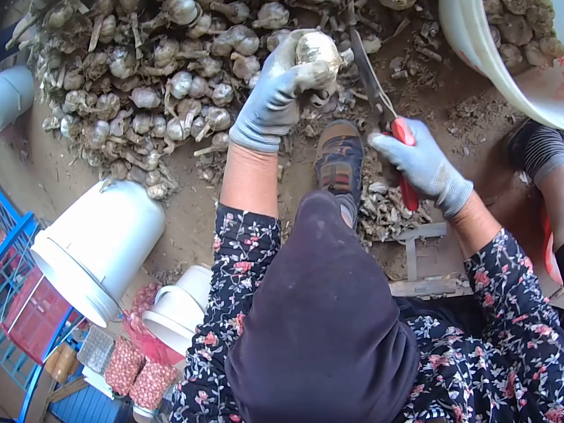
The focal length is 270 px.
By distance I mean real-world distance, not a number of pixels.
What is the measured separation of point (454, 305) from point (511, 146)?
0.305 meters

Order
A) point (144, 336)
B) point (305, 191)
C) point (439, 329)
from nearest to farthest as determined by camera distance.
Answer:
point (439, 329), point (305, 191), point (144, 336)

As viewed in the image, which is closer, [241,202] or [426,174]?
[426,174]

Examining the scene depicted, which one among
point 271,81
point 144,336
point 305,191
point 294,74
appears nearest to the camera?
point 294,74

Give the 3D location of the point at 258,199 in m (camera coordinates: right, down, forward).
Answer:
(-0.027, -0.014, 0.315)

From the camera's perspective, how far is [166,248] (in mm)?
932

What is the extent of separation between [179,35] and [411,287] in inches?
23.94

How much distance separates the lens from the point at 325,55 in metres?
0.227

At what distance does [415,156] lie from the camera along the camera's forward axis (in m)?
0.250

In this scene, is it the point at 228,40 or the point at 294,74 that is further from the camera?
the point at 228,40

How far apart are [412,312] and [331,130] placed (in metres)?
0.340

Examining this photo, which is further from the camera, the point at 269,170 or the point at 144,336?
the point at 144,336

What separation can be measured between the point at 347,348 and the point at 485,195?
1.692 ft

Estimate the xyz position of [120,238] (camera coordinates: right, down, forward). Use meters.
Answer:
(-0.441, 0.067, 0.641)

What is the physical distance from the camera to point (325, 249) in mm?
245

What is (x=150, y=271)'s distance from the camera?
1067 mm

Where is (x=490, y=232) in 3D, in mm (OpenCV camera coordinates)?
(225, 22, 233)

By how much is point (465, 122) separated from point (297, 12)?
355mm

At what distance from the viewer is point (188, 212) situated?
755 millimetres

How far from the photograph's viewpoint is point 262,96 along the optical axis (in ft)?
0.839

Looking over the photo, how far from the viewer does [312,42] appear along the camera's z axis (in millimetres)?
224

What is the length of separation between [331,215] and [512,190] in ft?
1.443

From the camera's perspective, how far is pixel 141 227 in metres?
0.697
